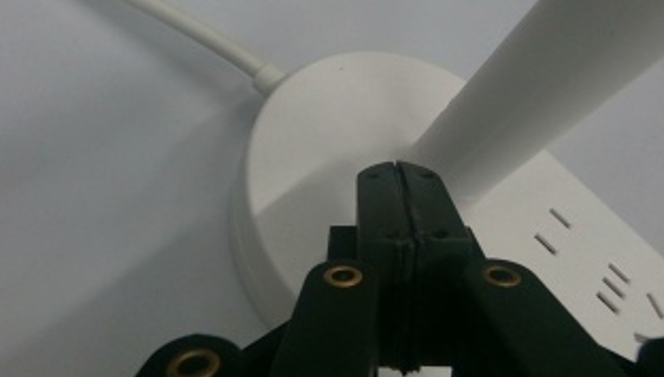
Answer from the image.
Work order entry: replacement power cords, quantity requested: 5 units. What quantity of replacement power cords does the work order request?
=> 5 units
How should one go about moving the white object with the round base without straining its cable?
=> Lift it by the base and keep the cable slack rather than pulling on it.
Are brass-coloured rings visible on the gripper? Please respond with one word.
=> Yes
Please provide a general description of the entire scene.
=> A dark gripper with closed jaws is positioned in front of a white device that has a round base, a thick slanted post and a cable. A flat white section with narrow slots extends to the right, and everything rests on a pale surface.
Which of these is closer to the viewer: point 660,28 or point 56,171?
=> point 660,28
